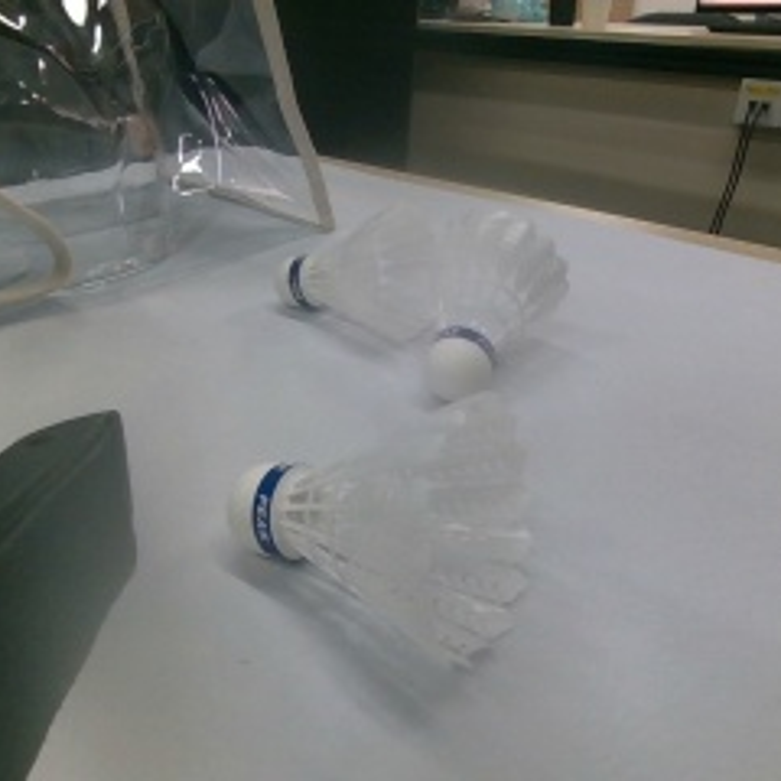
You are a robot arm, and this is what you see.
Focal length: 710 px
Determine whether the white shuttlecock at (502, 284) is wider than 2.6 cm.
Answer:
Yes
